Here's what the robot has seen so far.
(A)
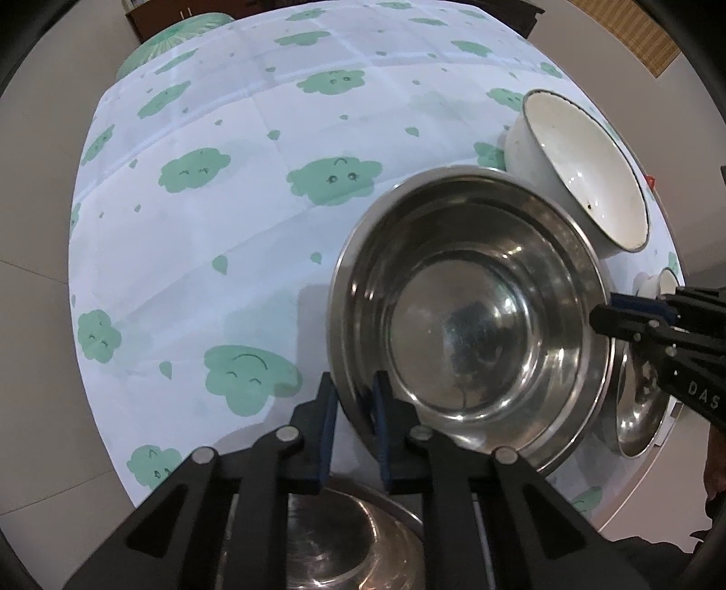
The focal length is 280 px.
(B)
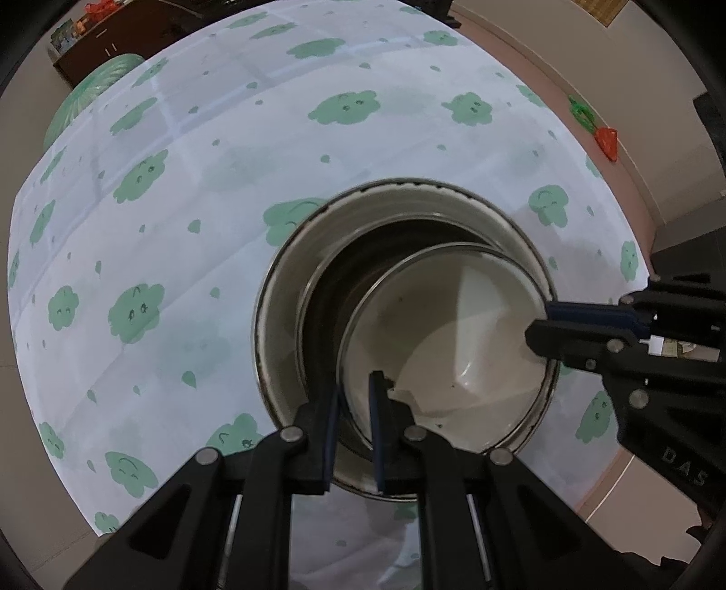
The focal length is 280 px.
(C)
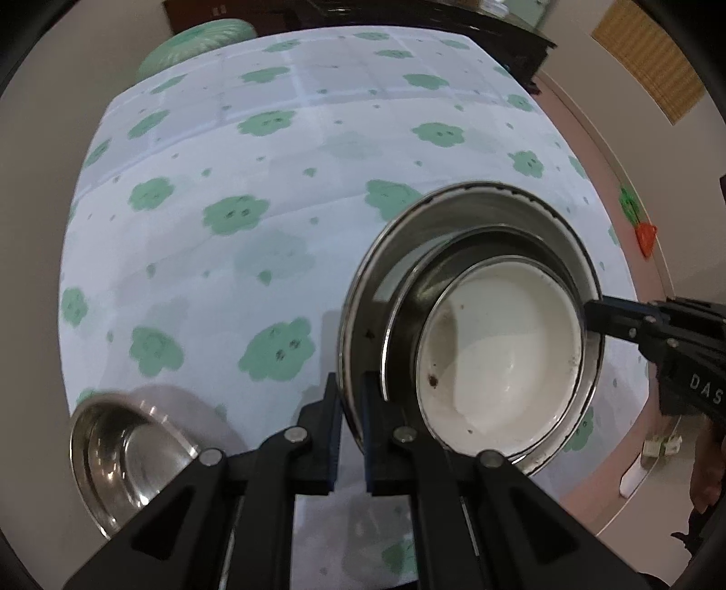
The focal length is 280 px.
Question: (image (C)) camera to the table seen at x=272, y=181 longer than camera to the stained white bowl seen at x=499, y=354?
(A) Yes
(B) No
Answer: (A) Yes

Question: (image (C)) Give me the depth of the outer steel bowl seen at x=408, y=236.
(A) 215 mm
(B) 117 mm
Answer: (B) 117 mm

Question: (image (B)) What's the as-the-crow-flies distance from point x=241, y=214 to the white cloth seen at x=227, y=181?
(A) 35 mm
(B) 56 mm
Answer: (A) 35 mm

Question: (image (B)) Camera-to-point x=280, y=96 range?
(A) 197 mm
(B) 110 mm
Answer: (A) 197 mm

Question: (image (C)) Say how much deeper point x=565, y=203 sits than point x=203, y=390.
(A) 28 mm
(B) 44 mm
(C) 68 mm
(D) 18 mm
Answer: (C) 68 mm

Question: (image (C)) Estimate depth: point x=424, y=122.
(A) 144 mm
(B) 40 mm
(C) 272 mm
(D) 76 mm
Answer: (C) 272 mm

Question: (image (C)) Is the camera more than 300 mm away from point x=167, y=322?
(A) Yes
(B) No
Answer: (B) No

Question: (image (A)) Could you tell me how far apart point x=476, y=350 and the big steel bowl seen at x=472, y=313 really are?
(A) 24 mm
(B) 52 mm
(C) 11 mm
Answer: (A) 24 mm

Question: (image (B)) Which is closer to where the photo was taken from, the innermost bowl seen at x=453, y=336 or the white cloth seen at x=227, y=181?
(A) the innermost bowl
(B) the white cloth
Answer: (A) the innermost bowl

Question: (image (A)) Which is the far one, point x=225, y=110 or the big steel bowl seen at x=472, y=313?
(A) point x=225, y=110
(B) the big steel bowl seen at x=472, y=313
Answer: (A) point x=225, y=110

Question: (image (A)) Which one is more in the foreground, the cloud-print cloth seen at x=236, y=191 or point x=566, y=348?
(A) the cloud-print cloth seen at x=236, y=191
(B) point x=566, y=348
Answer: (B) point x=566, y=348

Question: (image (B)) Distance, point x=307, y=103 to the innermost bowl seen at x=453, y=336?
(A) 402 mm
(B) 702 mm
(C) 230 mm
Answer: (C) 230 mm

